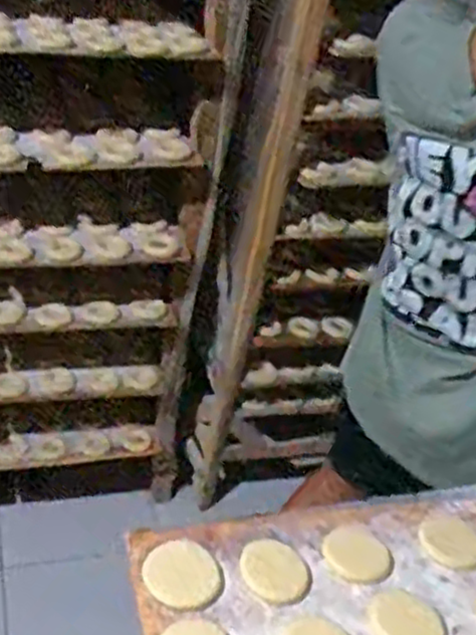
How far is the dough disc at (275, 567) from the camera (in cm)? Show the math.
Opposite edges: (239, 571), (309, 572)
True size ~ 6.7 cm
Apparent size = sqrt((309 - 239)**2 + (572 - 571)**2) = 70 px
Focal length ~ 740 px
Depth = focal length * true size / apparent size = 740 * 6.7 / 70 = 70.8 cm
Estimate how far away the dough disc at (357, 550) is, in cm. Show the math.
Opposite edges: (322, 553), (390, 553)
True size ~ 6.8 cm
Apparent size = 390 - 322 = 68 px
Depth = focal length * true size / apparent size = 740 * 6.8 / 68 = 74.0 cm
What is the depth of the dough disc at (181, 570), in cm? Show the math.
Opposite edges: (140, 574), (222, 574)
True size ~ 7.7 cm
Apparent size = 222 - 140 = 82 px
Depth = focal length * true size / apparent size = 740 * 7.7 / 82 = 69.5 cm
